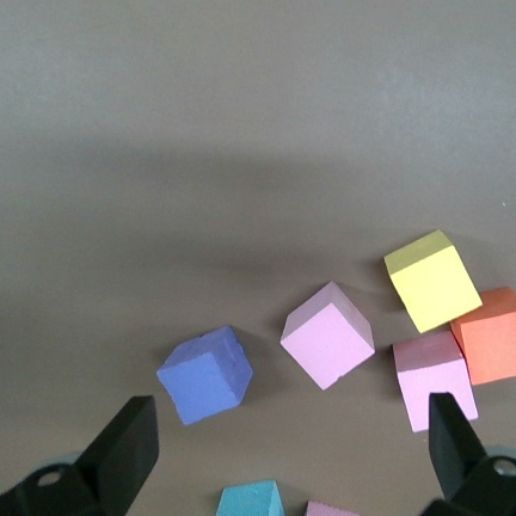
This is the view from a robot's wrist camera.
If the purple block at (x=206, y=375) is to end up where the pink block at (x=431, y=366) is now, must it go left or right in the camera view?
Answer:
right
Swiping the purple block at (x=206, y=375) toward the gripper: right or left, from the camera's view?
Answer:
right
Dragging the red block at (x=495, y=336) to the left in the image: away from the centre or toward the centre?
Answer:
toward the centre
